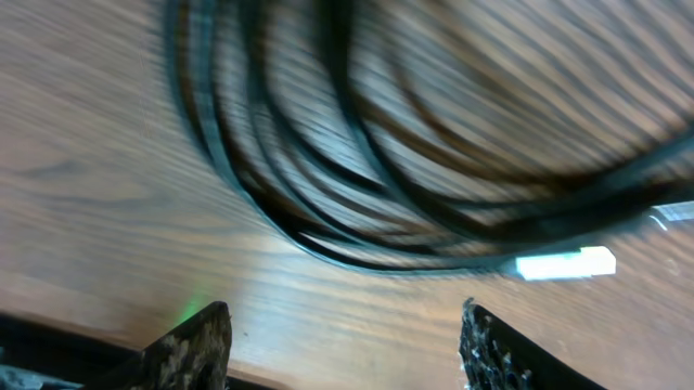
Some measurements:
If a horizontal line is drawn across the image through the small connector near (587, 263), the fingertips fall below it.
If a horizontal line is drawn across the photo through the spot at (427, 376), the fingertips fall above it.
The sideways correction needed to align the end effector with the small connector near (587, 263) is 8.6 centimeters to the right.
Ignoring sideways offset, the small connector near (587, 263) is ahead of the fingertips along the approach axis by 3.0 centimeters.
